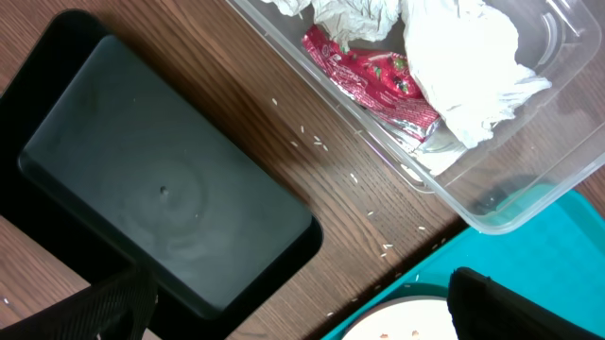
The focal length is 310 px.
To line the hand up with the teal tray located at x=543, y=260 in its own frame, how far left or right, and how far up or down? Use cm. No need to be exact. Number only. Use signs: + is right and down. (23, 13)
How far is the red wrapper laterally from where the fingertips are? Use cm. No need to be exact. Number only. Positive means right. 5
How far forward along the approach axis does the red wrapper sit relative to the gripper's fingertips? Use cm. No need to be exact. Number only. 17
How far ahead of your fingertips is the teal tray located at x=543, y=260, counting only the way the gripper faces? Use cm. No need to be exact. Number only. 15
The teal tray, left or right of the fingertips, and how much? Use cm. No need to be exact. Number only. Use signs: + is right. 23
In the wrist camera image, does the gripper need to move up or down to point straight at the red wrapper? up
